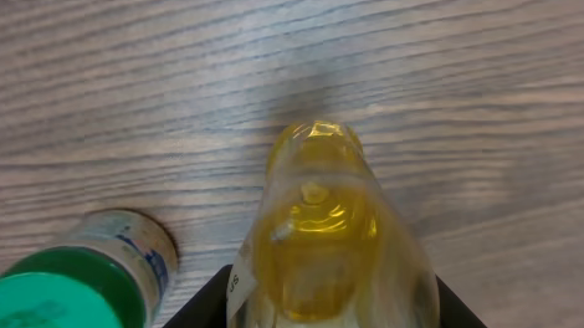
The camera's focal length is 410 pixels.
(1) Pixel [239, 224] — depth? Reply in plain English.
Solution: Close to 9.9 inches.
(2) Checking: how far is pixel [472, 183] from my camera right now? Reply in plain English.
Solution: That's 9.8 inches.
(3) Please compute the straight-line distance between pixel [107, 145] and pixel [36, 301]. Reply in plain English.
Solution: 3.8 inches
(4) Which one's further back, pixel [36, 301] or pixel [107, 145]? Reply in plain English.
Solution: My answer is pixel [107, 145].
